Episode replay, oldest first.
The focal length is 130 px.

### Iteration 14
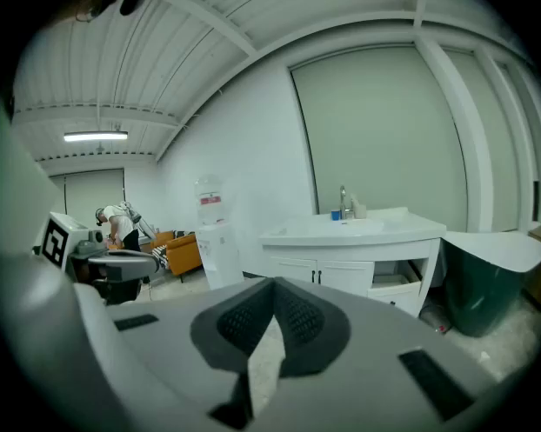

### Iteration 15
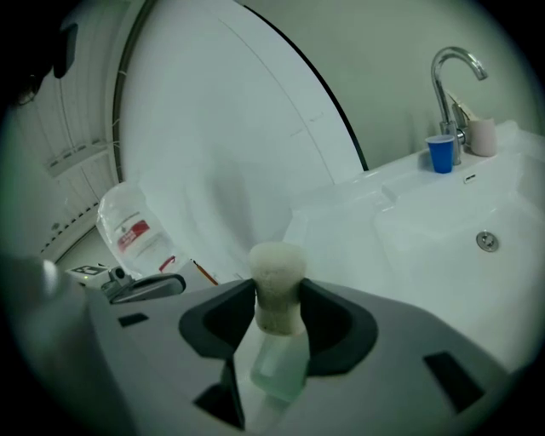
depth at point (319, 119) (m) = 0.293
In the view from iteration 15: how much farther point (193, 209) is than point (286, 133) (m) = 0.473
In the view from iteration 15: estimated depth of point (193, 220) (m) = 0.906
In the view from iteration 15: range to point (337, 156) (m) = 0.328
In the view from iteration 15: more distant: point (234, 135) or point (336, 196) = point (234, 135)
